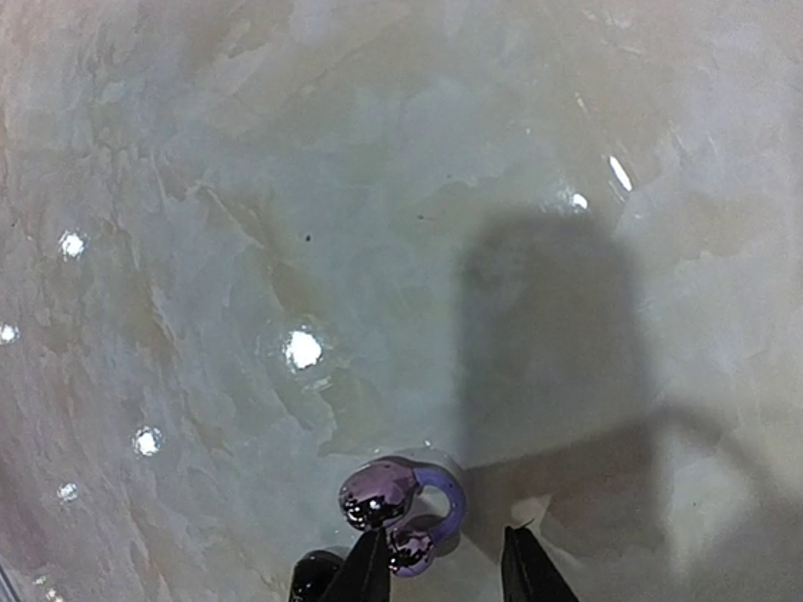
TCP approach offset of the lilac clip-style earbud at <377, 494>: 1.4 cm
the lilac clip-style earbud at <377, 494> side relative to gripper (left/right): left
